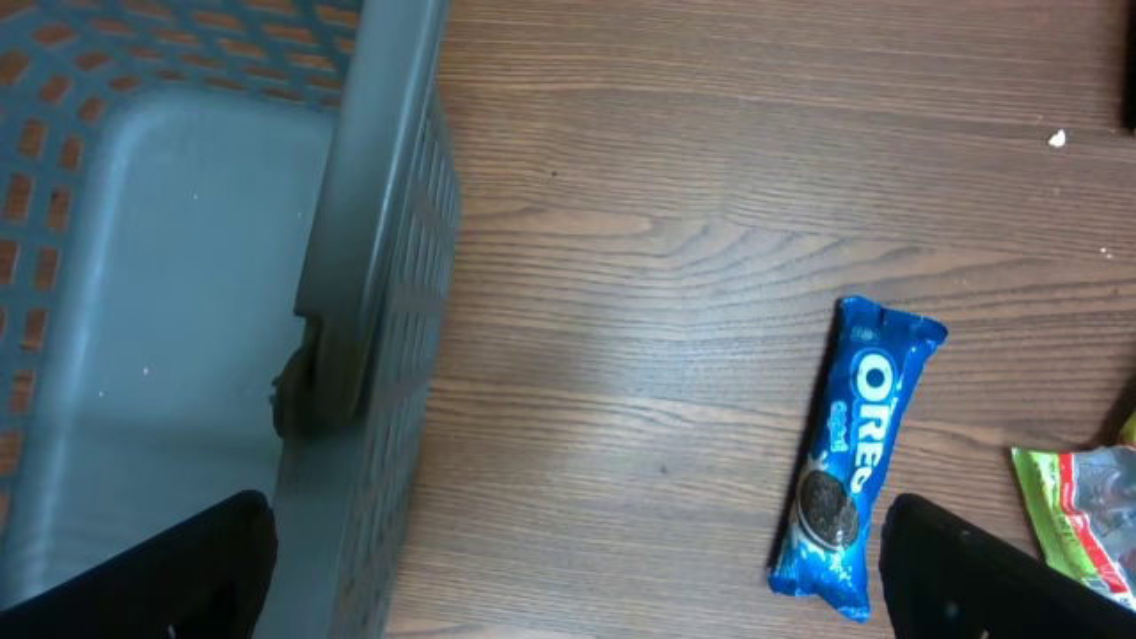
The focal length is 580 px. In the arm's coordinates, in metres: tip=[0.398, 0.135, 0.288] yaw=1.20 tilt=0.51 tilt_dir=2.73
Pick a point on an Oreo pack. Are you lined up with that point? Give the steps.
Oreo pack: at (890, 339)
Spot straight below the gripper: (560, 393)
Error right in the picture ≈ 0.207 m
Error up in the picture ≈ 0.036 m
Picture right, in the arm's axes = (cos(yaw), sin(yaw)) = (cos(1.20), sin(1.20)) = (0.362, 0.932)
Picture up, in the arm's axes = (-sin(yaw), cos(yaw)) = (-0.932, 0.362)
Move = error right × picture right + error up × picture up = 0.207 × (0.362, 0.932) + 0.036 × (-0.932, 0.362) = (0.041, 0.206) m
Target = tip + move = (0.398, 0.135) + (0.041, 0.206) = (0.439, 0.341) m
Length of the move = √(0.041² + 0.206²) = 0.210 m
Lined up (within 0.02 m)? 0.210 ≥ 0.02, so no
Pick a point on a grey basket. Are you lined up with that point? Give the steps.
Grey basket: at (187, 233)
Spot straight below the gripper: (560, 393)
Error right in the picture ≈ -0.249 m
Error up in the picture ≈ 0.105 m
Picture right, in the arm's axes = (cos(yaw), sin(yaw)) = (cos(1.20), sin(1.20)) = (0.362, 0.932)
Picture up, in the arm's axes = (-sin(yaw), cos(yaw)) = (-0.932, 0.362)
Move = error right × picture right + error up × picture up = -0.249 × (0.362, 0.932) + 0.105 × (-0.932, 0.362) = (-0.188, -0.194) m
Target = tip + move = (0.398, 0.135) + (-0.188, -0.194) = (0.210, -0.059) m
Length of the move = √((-0.188)² + (-0.194)²) = 0.270 m
Lined up (within 0.02 m)? 0.270 ≥ 0.02, so no
